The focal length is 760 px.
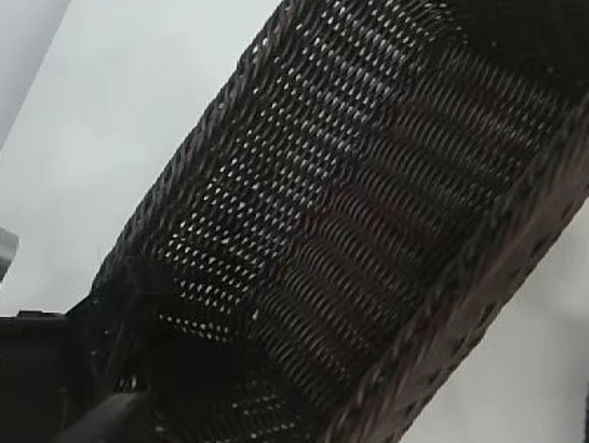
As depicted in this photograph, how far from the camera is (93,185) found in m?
0.606

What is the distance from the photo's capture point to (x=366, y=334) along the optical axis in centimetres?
38.4

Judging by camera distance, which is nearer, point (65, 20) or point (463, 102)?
point (463, 102)

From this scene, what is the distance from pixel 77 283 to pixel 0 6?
0.977 ft

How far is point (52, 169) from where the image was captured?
0.649m

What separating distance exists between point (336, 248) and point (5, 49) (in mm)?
456

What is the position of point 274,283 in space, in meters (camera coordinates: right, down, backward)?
(-0.011, 0.035, -0.430)

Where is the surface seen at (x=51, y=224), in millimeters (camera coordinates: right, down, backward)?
(-191, 3, -619)

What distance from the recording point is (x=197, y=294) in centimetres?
42.0

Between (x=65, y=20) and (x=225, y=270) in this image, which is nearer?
(x=225, y=270)

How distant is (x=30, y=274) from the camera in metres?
0.607

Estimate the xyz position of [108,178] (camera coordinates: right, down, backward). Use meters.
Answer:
(-0.142, -0.033, -0.599)

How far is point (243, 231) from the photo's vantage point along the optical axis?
0.427 metres

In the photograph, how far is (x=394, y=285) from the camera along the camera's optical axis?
1.263 ft

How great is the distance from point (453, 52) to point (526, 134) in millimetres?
72

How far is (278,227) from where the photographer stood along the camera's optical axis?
0.431 m

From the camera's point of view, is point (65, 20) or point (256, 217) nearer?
point (256, 217)

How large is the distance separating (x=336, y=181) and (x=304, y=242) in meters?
0.039

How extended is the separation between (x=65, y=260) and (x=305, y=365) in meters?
0.265

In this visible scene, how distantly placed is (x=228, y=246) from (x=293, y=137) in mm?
71

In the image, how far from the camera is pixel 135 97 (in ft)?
2.039
